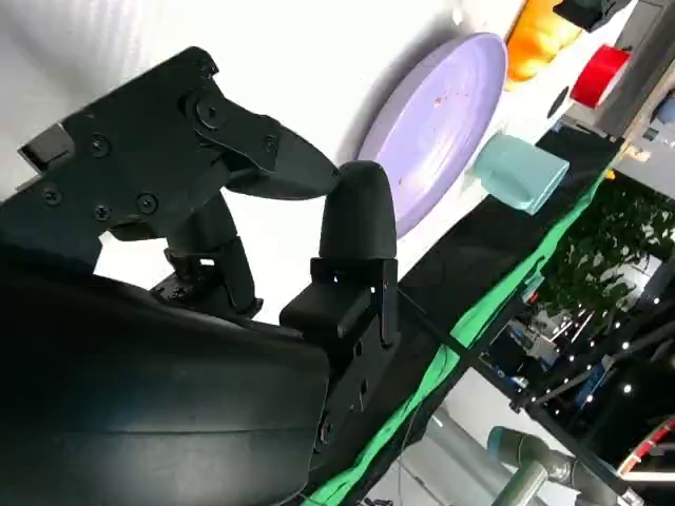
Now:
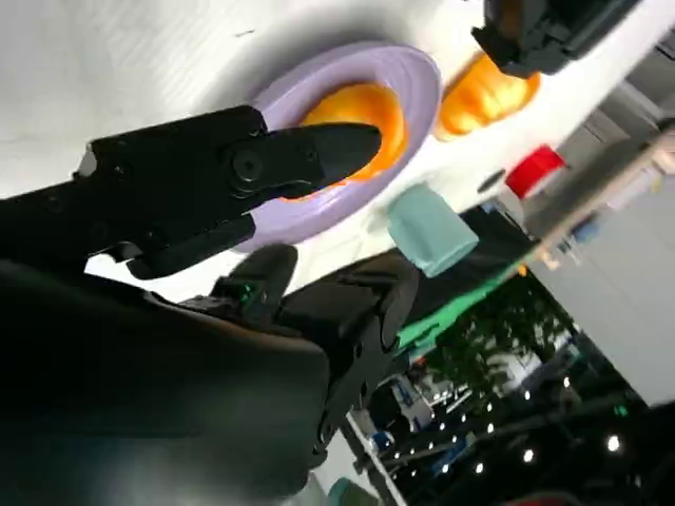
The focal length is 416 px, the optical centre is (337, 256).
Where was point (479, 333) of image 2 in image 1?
[582, 253]
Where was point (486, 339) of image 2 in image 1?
[592, 257]
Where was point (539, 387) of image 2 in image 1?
[666, 288]
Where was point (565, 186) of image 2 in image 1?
[631, 70]
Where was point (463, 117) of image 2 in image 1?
[528, 65]
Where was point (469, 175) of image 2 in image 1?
[539, 109]
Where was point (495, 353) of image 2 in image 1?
[606, 268]
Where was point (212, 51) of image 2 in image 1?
[343, 105]
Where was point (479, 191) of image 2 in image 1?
[548, 116]
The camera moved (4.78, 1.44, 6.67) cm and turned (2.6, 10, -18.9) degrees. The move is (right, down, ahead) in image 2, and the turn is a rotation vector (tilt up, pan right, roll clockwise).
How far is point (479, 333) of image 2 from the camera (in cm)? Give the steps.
Same point in image 1: (582, 253)
Lens distortion: small
Corrected for the turn = (582, 253) rotated by (-2.6, -10, 18.9) degrees = (481, 333)
Parallax in x = 481 - 479 = 2 px, too small to triangulate
Depth by eye ~ 416.8 cm
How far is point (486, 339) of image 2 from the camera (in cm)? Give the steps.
Same point in image 1: (592, 257)
Lens distortion: small
Corrected for the turn = (592, 257) rotated by (-2.6, -10, 18.9) degrees = (488, 340)
Parallax in x = 488 - 486 = 2 px, too small to triangulate
Depth by eye ~ 414.0 cm
